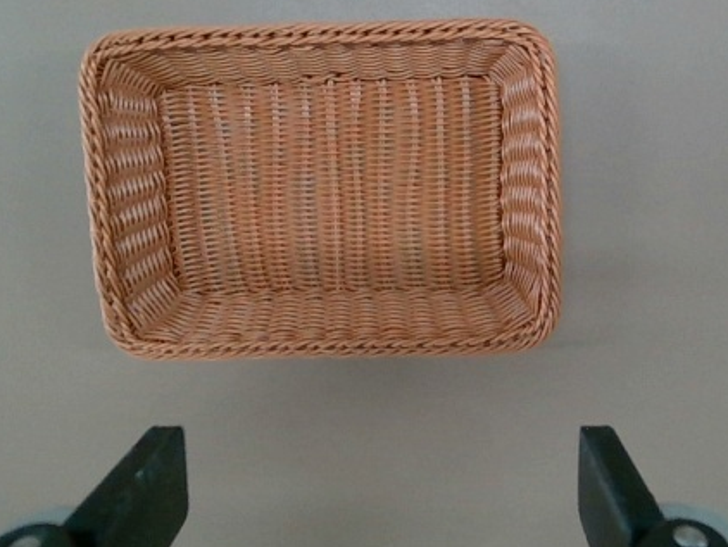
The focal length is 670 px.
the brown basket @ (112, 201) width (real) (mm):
241
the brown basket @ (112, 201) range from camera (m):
0.496
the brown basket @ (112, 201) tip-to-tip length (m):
0.343
